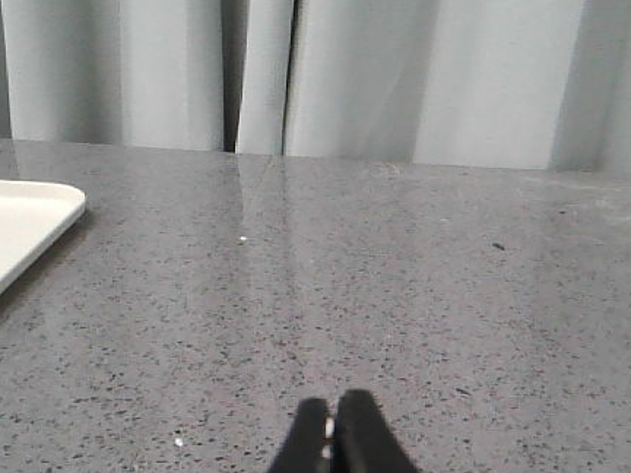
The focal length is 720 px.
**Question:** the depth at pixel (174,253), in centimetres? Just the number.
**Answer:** 42.2

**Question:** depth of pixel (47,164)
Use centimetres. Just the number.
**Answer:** 58.0

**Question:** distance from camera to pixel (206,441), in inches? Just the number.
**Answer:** 10.4

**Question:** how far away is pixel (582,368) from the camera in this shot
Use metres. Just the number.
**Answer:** 0.322

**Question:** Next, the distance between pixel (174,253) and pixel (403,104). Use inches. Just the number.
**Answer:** 11.8

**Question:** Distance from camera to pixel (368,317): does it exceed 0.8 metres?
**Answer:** No

